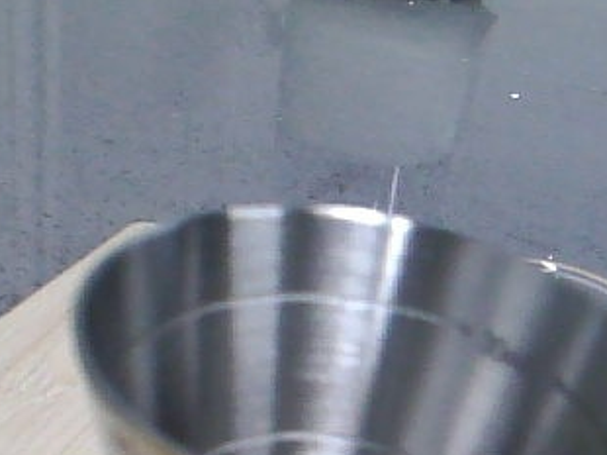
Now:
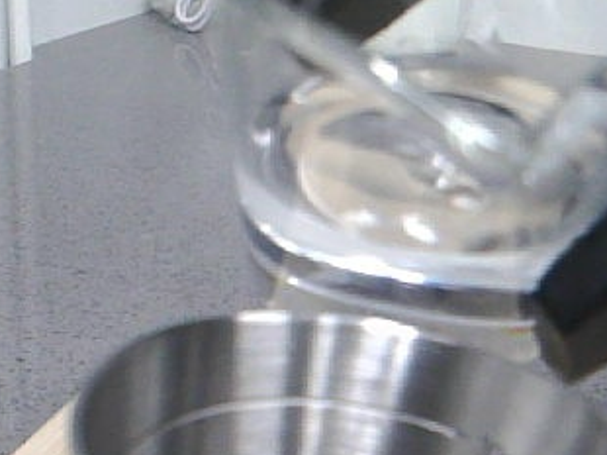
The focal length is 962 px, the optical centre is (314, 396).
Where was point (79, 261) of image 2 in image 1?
[109, 133]
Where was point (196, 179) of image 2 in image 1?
[229, 68]
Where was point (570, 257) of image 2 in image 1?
moved
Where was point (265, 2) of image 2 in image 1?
moved
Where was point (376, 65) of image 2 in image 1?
moved
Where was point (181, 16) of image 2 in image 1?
out of view
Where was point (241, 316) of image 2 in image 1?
moved
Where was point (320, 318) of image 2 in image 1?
moved
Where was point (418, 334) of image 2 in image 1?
moved
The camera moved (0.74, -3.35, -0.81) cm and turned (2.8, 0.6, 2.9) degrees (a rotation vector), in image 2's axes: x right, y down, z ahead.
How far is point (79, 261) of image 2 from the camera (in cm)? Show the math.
Match in image 1: (109, 133)
Lens distortion: small
Without the rotation = (109, 133) rotated by (-2.8, -0.6, -2.9) degrees = (89, 193)
Parallax in y = 193 - 261 = -68 px
Pixels from centre = 193 - 396 = -203 px
Depth = (focal length * move down - pixels from centre * move ahead) / parallax = (962 * (-3.35) - (-203) * (-0.81)) / (-68) = (-3222.7 - 164.43) / (-68) = -3387.13 / (-68) = 49.8 cm
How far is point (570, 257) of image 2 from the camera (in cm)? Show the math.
Match in image 1: it moved, so can't triangulate
Depth by eye ≈ 8.9 cm
